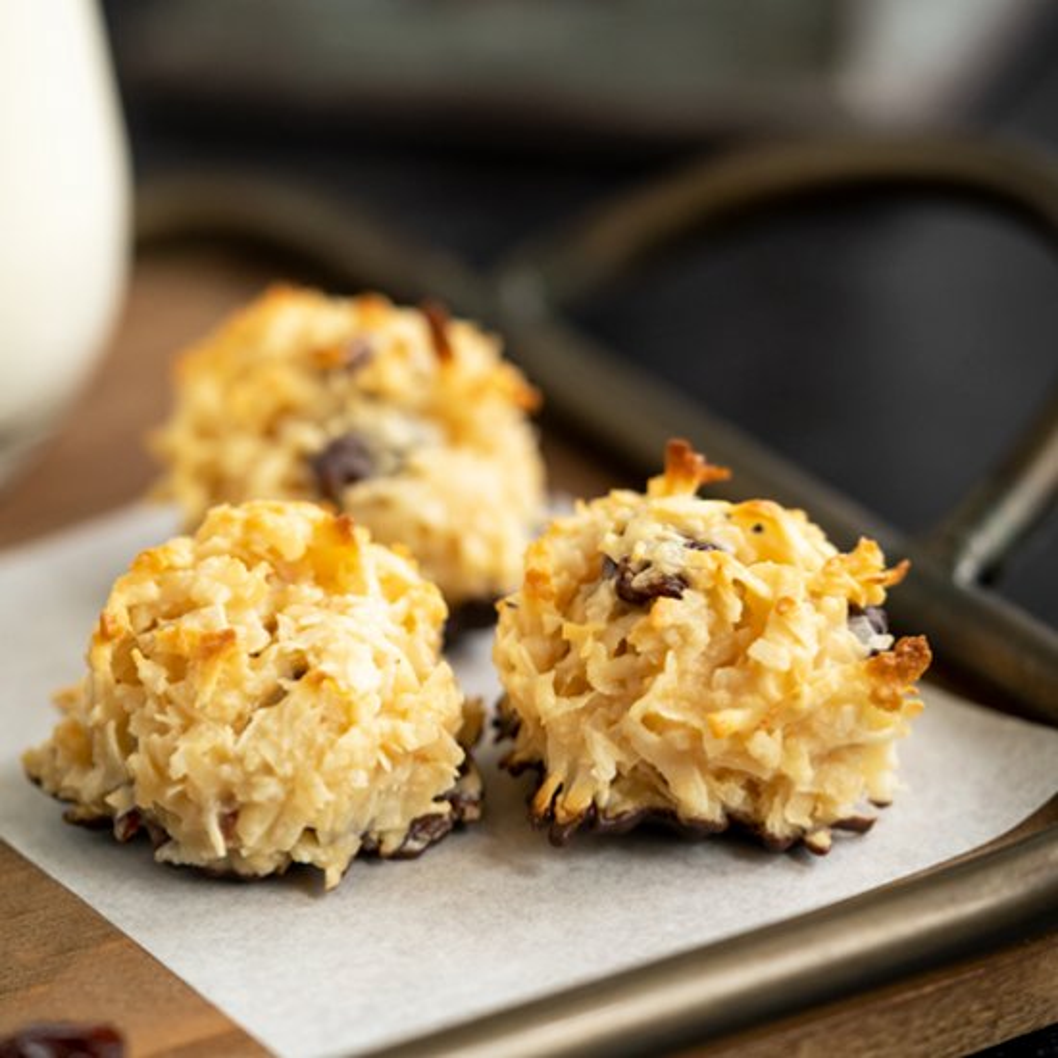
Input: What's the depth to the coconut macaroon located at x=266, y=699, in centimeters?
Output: 31.9 centimeters
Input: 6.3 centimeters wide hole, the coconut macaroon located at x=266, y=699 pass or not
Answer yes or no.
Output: yes
